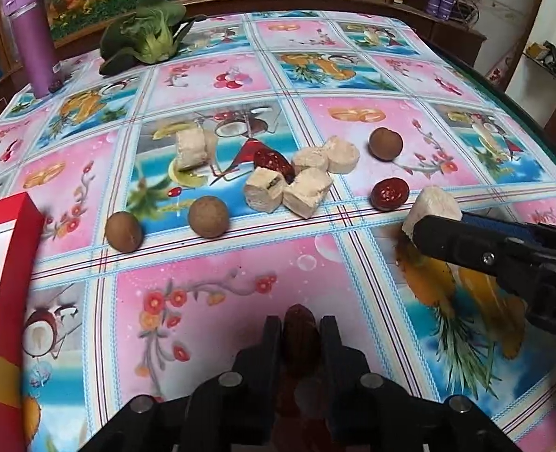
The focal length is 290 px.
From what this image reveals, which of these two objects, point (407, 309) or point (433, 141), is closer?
point (407, 309)

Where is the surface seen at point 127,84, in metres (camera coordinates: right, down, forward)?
(-0.183, -0.175, 0.288)

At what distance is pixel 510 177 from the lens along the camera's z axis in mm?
204

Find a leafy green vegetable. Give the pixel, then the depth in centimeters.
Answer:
(146, 37), 28.4 centimeters

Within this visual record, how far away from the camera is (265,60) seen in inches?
12.32

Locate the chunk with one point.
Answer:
(433, 204)

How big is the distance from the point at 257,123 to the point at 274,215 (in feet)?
0.312

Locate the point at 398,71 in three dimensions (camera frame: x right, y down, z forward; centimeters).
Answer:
(15.5, -21.1, 32.4)

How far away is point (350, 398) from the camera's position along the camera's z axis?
69 mm

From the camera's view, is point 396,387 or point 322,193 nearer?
point 396,387

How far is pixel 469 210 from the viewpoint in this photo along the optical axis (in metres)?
0.174

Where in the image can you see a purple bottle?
[33,37]

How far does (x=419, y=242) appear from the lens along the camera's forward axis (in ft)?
0.390

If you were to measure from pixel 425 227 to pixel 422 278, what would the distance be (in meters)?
0.040

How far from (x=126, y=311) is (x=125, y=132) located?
16.6 centimetres

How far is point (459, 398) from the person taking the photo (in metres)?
0.059

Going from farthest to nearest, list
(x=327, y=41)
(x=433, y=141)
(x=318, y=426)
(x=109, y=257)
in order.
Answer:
(x=327, y=41)
(x=433, y=141)
(x=109, y=257)
(x=318, y=426)

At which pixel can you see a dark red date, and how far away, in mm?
(300, 350), 109 mm

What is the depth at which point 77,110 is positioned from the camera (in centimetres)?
26.2

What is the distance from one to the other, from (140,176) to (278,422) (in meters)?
0.173

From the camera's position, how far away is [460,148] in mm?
221
